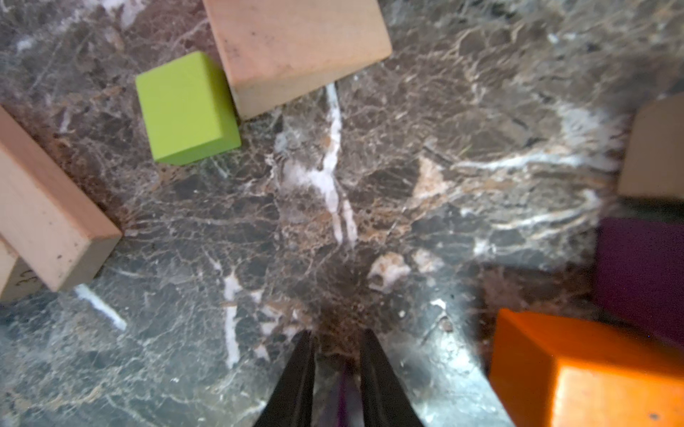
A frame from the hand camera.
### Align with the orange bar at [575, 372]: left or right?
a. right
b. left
a

